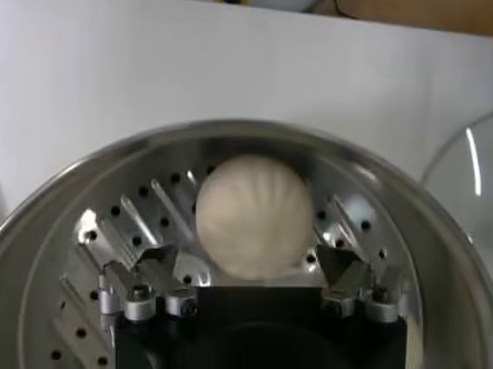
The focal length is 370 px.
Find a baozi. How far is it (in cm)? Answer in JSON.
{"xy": [255, 215], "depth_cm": 20.5}
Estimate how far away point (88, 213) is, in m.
0.24
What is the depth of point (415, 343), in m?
0.26
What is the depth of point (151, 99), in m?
0.39
